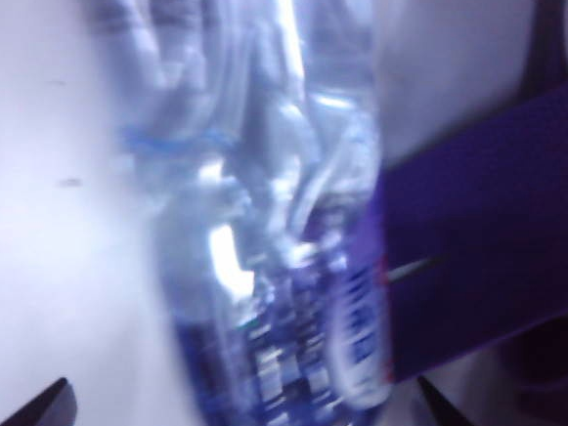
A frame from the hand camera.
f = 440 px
Give me the depth of the spot at pixel x=507, y=296. Tell me briefly. Answer: Somewhere near 11.7 centimeters.
Distance from camera: which is greater, the spot at pixel x=535, y=149 or the spot at pixel x=108, y=208? Answer in a sentence. Answer: I think the spot at pixel x=108, y=208.
Depth reading at the spot at pixel x=86, y=352? Answer in a sentence. Answer: It's roughly 15.9 centimeters from the lens.
Can you tell how far the spot at pixel x=486, y=381 is from the camera? Tell me briefly. Answer: 19.4 centimeters, roughly.
Compare the spot at pixel x=514, y=181 with the spot at pixel x=30, y=226: which one is closer to the camera? Tell me briefly. Answer: Looks like the spot at pixel x=514, y=181.
In three-dimensional space, how far apart are the spot at pixel x=535, y=149 and the spot at pixel x=507, y=296? Answer in a sentence. Answer: It's about 3.8 centimeters.
